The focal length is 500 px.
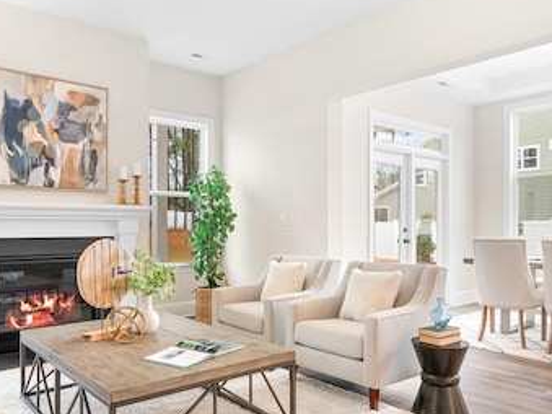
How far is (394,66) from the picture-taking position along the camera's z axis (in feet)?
14.0

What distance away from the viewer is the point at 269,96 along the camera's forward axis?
18.5 ft

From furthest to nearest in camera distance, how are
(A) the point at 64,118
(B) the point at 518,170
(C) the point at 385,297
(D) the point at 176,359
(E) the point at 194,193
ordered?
(B) the point at 518,170, (E) the point at 194,193, (A) the point at 64,118, (C) the point at 385,297, (D) the point at 176,359

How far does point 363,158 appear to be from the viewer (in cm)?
552

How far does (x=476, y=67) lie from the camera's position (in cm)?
615

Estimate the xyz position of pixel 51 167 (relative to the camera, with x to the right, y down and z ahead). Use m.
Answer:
(-2.03, -0.36, 4.45)

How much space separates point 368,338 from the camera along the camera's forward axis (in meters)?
2.90

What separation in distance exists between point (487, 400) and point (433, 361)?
69 cm

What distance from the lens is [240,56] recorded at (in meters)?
5.58

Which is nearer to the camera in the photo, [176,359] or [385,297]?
[176,359]

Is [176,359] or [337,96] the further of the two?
[337,96]

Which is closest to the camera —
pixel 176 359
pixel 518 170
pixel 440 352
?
pixel 176 359

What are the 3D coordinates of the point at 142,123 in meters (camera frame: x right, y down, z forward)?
(-1.37, -0.85, 5.07)

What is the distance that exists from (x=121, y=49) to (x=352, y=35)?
226 centimetres

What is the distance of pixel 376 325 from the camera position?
9.46 feet

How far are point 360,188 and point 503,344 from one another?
2075 mm

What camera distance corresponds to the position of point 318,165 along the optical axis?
5.07 metres

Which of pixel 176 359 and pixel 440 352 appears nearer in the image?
pixel 176 359

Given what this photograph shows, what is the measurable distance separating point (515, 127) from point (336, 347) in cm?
514

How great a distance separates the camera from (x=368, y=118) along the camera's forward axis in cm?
563

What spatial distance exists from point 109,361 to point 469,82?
223 inches

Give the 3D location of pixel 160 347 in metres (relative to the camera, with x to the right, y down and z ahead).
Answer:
(-0.60, 0.73, 2.56)

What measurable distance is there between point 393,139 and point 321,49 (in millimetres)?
1712
